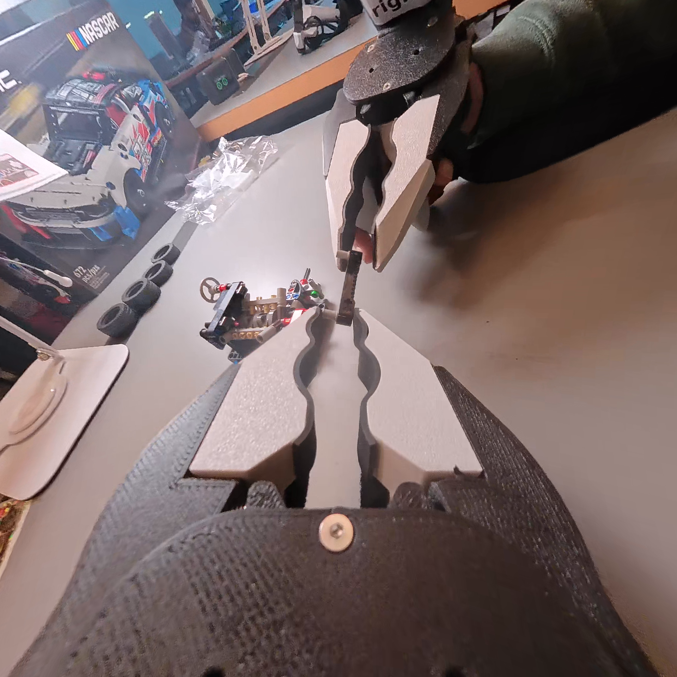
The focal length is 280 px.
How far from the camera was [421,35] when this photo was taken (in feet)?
0.563

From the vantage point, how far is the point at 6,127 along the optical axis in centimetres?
37.2

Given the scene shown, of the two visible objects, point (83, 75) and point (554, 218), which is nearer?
point (554, 218)

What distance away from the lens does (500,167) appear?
25.4 cm

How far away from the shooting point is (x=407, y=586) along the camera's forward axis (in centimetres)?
4.4

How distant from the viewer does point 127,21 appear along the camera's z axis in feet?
9.808

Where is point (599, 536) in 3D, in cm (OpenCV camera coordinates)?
(10.8, 8.2, 11.8)

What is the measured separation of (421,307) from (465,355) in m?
0.052

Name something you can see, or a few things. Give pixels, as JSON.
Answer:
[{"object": "teal wall", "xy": [141, 41]}]

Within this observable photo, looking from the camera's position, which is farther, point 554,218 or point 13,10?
point 13,10

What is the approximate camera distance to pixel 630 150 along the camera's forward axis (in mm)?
221

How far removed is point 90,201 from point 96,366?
0.291 meters

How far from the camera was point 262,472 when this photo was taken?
64 mm

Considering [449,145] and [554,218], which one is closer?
[449,145]

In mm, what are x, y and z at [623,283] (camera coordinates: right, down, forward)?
(170, -33, 169)

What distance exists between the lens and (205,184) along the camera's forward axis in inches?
20.90

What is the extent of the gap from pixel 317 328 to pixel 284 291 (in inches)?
4.57

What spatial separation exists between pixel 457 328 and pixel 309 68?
584 mm
